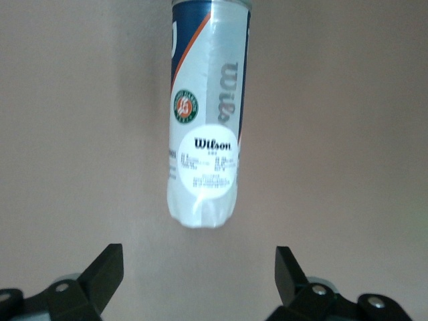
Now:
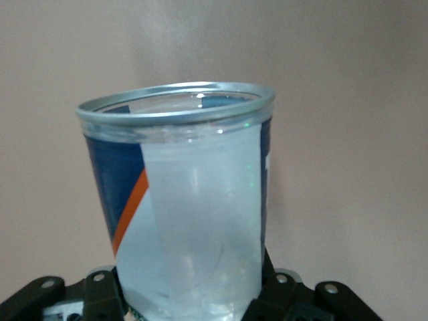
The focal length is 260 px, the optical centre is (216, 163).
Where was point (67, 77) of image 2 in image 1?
out of view
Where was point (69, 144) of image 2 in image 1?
out of view
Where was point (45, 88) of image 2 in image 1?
out of view
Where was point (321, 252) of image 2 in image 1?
[243, 144]
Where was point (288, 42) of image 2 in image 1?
out of view
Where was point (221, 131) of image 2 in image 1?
moved
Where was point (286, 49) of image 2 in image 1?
out of view
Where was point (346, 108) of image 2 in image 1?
[285, 18]
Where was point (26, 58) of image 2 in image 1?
out of view
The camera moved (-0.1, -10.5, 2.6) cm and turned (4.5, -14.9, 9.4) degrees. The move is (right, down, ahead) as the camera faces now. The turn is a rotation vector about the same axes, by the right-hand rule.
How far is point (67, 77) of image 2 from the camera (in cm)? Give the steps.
Same point in image 1: out of view, so can't triangulate
Estimated depth: about 26.2 cm
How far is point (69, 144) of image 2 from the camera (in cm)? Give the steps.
Same point in image 1: out of view, so can't triangulate
Estimated depth: about 27.2 cm
